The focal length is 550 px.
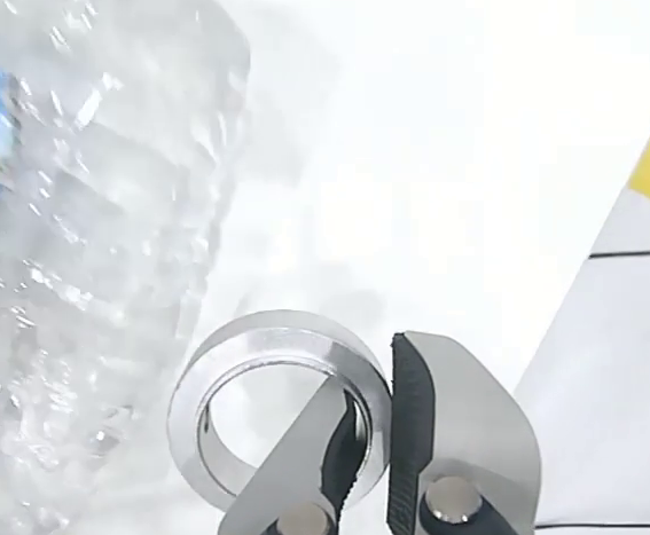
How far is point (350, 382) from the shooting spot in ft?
0.393

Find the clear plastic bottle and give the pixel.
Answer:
(20,199)

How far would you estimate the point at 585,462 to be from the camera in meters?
0.723

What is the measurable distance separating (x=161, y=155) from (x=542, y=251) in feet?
0.342

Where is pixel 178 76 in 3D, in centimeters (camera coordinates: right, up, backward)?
(-3.0, 3.9, -12.4)

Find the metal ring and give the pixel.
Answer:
(273, 394)

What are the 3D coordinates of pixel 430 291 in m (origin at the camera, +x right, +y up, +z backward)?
(0.031, -0.008, -0.161)

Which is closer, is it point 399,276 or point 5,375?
point 5,375

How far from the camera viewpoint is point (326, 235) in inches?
6.32

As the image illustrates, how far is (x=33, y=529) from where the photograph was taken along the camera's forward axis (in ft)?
0.472

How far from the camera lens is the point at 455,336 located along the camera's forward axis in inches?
6.38

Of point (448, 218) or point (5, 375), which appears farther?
point (448, 218)

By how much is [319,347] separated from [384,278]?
0.160 ft

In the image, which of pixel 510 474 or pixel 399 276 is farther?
pixel 399 276

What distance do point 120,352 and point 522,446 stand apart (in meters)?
0.096

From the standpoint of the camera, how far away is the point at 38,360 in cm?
13.2

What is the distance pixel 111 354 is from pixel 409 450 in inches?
3.04

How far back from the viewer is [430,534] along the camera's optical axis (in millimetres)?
79

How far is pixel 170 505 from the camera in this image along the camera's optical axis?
0.576 feet
